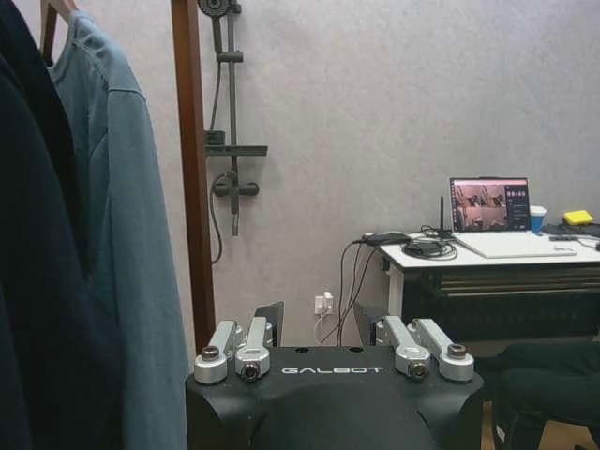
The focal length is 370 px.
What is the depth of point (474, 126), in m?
1.643
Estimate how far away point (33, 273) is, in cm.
25.7
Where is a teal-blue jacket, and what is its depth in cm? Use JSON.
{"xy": [122, 244], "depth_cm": 32.9}
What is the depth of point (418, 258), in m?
1.278
